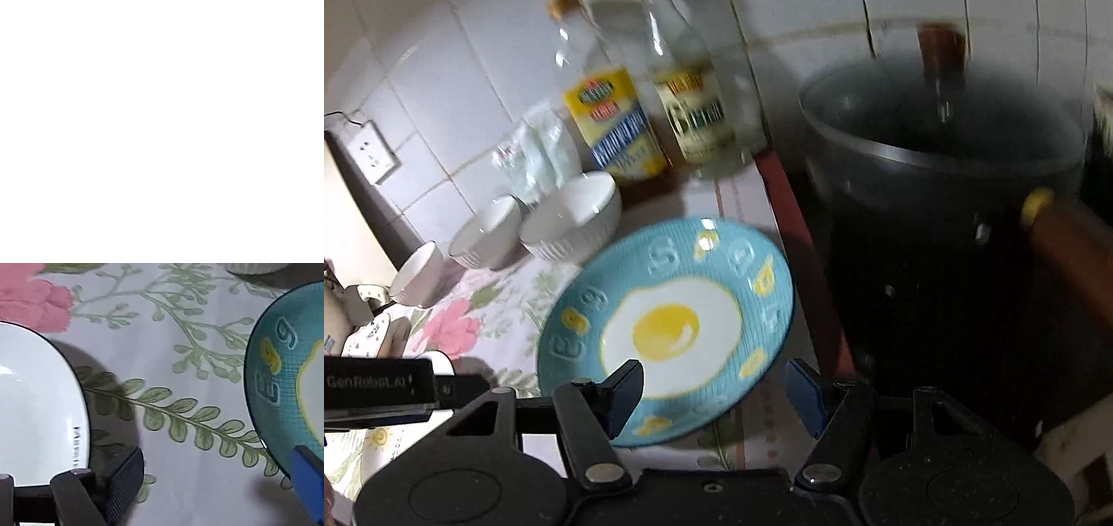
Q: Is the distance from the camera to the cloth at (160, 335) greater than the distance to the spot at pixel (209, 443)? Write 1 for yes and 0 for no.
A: 1
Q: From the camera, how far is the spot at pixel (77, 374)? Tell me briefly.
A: Its depth is about 28.3 centimeters.
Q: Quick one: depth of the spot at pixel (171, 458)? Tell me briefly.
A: About 24.9 centimeters.
